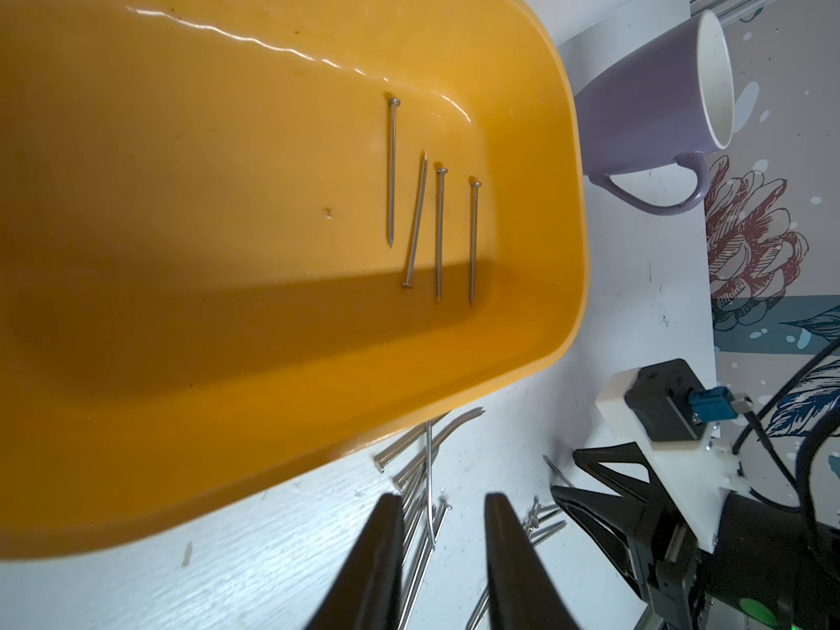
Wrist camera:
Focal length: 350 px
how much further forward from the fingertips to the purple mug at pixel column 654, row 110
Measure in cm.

20.2 centimeters.

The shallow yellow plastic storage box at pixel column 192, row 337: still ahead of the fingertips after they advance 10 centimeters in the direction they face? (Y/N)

N.

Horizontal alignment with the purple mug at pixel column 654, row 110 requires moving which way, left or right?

Right.

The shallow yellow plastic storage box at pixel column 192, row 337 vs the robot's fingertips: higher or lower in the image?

Higher.

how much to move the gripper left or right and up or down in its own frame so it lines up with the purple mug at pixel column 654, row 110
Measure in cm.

13.8 centimeters right, 9.2 centimeters up.

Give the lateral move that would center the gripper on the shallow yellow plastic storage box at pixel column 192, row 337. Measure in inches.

3.8 inches left.

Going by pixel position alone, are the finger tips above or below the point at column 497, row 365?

Below.

